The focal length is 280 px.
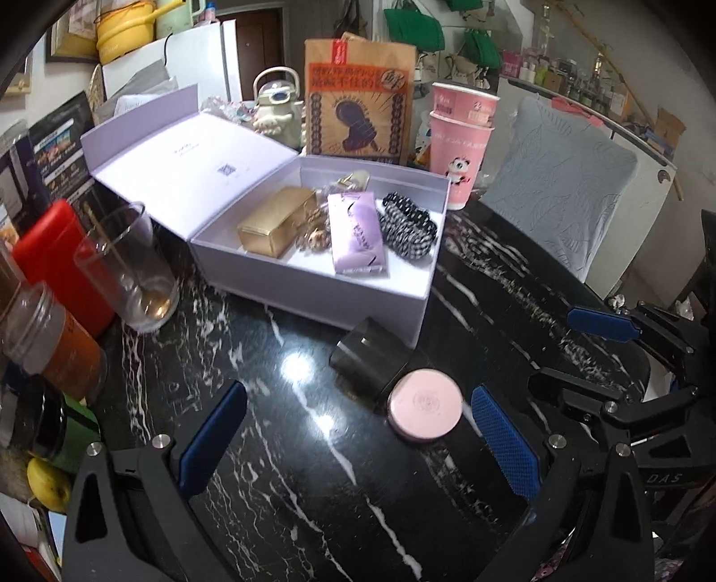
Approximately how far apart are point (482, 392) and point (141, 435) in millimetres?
249

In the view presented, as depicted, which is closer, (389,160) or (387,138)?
(387,138)

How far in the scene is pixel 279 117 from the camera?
43.2cm

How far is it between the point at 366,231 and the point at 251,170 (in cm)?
17.4

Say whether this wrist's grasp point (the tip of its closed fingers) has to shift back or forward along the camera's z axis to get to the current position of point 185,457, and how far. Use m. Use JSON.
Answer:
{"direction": "back", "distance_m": 0.071}

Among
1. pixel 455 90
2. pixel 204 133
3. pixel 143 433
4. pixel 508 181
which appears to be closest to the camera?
pixel 143 433

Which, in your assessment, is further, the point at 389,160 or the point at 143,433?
the point at 389,160

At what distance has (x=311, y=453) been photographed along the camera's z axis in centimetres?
16.5

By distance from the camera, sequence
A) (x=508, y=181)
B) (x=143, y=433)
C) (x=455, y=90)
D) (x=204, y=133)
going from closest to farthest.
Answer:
(x=143, y=433) < (x=455, y=90) < (x=204, y=133) < (x=508, y=181)

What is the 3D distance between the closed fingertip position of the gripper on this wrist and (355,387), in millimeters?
56

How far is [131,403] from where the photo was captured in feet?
0.566

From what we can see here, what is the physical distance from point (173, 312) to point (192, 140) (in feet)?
0.802

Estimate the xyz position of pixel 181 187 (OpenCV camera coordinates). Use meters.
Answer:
(-0.197, -0.130, 0.244)

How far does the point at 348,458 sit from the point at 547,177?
89.0 cm

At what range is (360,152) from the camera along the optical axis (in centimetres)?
36.3

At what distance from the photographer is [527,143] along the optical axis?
63.4 centimetres

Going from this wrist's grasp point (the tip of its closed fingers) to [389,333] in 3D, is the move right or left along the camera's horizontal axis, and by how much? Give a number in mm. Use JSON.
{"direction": "right", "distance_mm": 23}

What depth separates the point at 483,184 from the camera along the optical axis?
56.40 inches

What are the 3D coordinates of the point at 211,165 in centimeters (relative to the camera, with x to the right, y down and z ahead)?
(-18.1, -17.0, 27.5)

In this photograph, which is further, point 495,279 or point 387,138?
point 387,138

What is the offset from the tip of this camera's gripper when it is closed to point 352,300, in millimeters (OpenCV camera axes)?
(-3, -36, 71)

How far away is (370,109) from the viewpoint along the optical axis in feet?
1.038

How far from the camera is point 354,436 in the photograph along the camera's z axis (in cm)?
17.4

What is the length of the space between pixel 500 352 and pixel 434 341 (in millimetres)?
63

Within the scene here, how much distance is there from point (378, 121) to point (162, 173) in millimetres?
296

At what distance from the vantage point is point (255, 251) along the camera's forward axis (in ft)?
0.918

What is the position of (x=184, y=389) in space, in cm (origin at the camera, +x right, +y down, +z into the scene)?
(-14.4, 7.2, 18.9)
